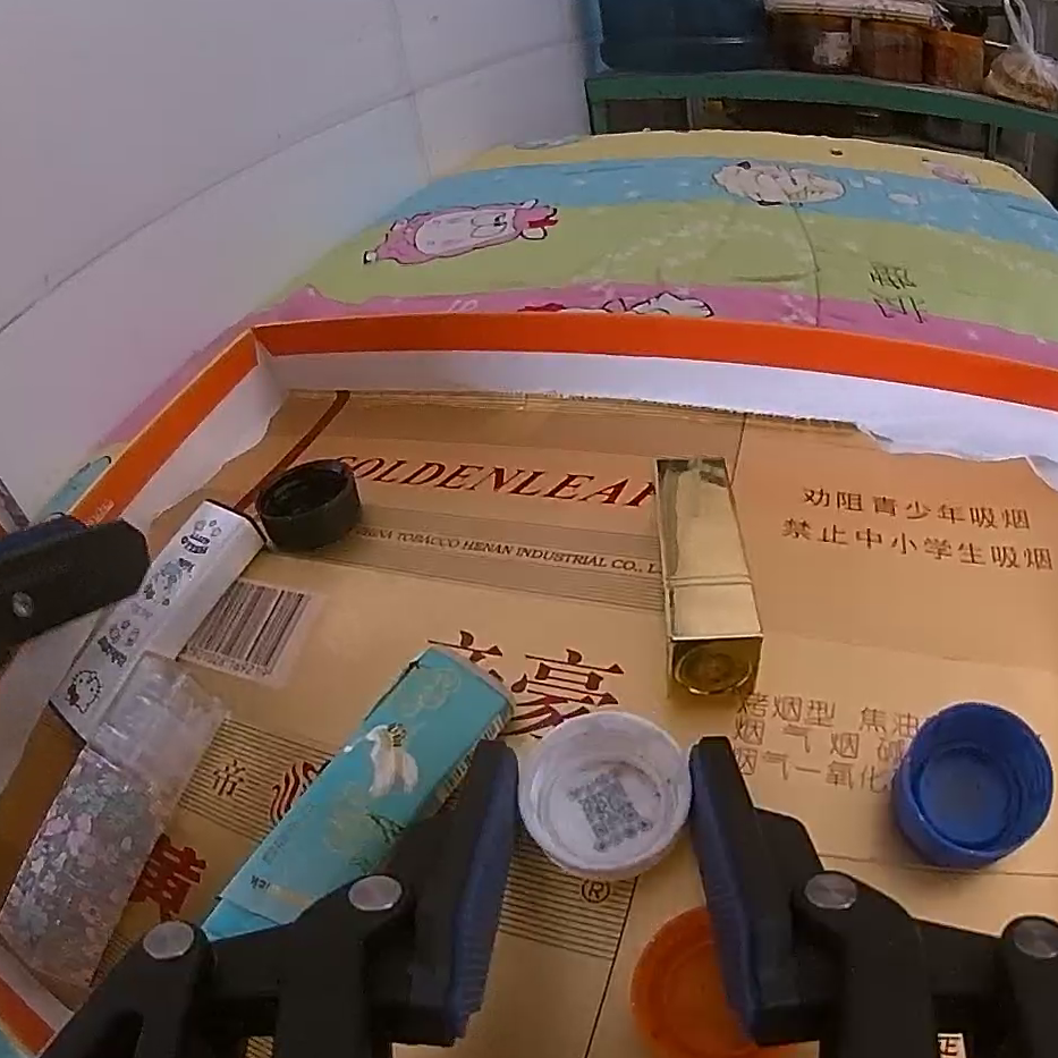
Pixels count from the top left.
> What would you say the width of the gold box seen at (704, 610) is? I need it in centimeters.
1.7 centimeters.
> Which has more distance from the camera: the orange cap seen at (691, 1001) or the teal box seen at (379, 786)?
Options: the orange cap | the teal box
the teal box
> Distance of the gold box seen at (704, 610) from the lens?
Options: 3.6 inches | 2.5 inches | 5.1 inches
5.1 inches
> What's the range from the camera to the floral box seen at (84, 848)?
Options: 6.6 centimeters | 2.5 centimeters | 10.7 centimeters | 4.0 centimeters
10.7 centimeters
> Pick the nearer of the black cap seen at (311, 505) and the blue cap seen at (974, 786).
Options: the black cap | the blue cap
the blue cap
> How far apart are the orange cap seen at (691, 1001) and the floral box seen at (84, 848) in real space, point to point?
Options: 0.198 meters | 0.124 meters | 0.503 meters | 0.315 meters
0.124 meters
